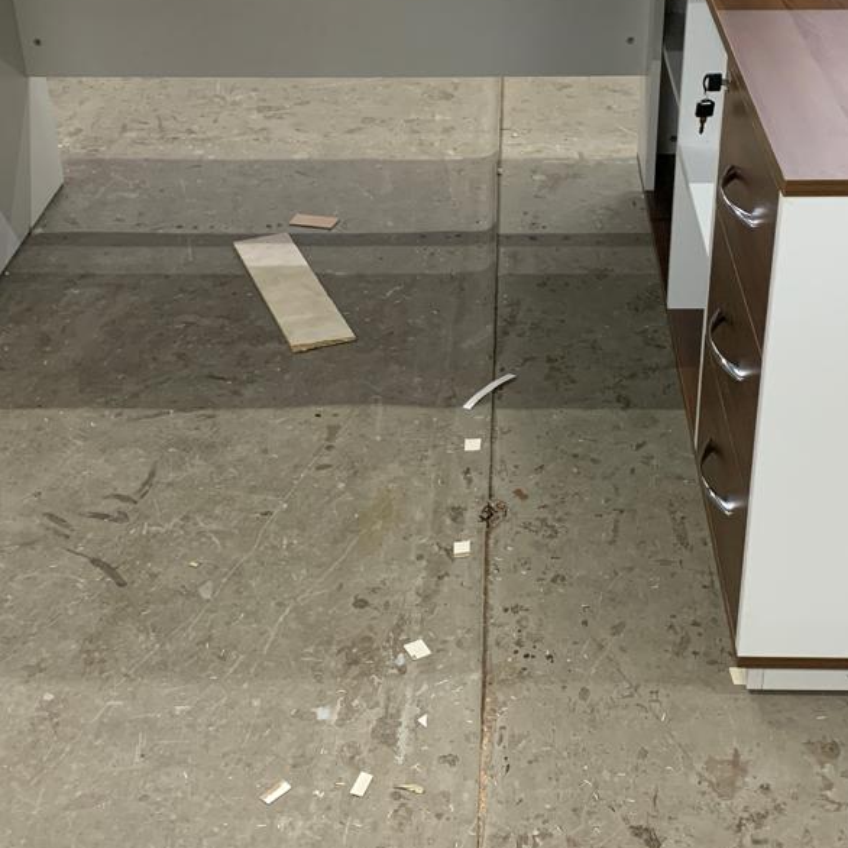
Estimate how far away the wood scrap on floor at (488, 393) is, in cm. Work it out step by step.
Opposite edges: (462, 409), (514, 372)
Actual span ≈ 10.9 cm
Span in the image = sqrt((514 - 462)^2 + (409 - 372)^2) = 64 px
Focal length ≈ 1290 px
Depth = focal length * actual span / span in the image = 1290 * 10.9 / 64 = 219.7 cm
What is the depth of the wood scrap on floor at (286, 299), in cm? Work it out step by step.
Opposite edges: (254, 237), (325, 347)
Actual span ≈ 25.3 cm
Span in the image = sqrt((325 - 254)^2 + (347 - 237)^2) = 131 px
Depth = focal length * actual span / span in the image = 1290 * 25.3 / 131 = 249.1 cm
